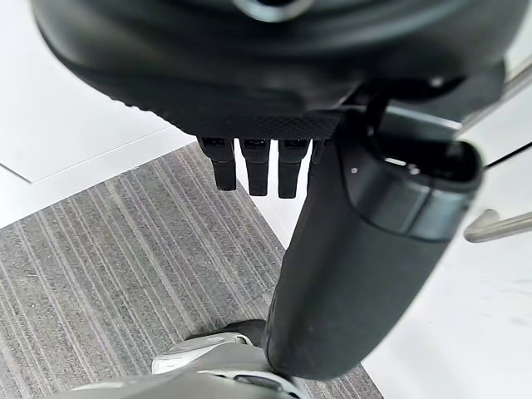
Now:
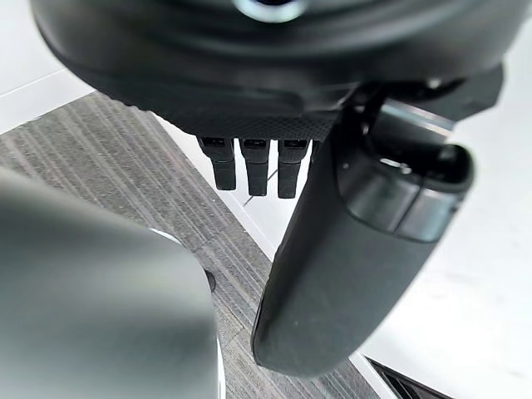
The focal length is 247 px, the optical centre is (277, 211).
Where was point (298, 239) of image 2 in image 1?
on the gripper
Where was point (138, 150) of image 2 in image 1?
[214, 197]
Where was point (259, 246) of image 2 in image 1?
hidden
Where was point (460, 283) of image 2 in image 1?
out of view
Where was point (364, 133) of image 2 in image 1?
on the gripper
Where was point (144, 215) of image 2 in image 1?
[213, 259]
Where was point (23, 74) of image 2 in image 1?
[134, 134]
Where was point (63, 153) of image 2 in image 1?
[154, 198]
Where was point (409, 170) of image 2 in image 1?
on the gripper
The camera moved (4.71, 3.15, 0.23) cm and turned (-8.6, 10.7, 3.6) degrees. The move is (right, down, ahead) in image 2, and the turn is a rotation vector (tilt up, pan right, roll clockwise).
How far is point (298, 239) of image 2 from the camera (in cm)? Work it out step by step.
Same point in image 1: it moves with the camera, so can't triangulate
Depth by eye ≈ 5.0 cm
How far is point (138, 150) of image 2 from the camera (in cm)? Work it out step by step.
Same point in image 1: (214, 197)
Lens distortion: small
Corrected for the turn = (214, 197) rotated by (8.6, -10.7, -3.6) degrees = (158, 163)
Shift in x = 158 - 138 = 20 px
Pixels from centre = 158 - 277 = -119 px
Depth = (focal length × move right - pixels from centre × move ahead) / shift = (247 × 4.71 - (-119) × 0.23) / 20 = (1163.37 - (-27.37)) / 20 = 1190.74 / 20 = 59.5 cm
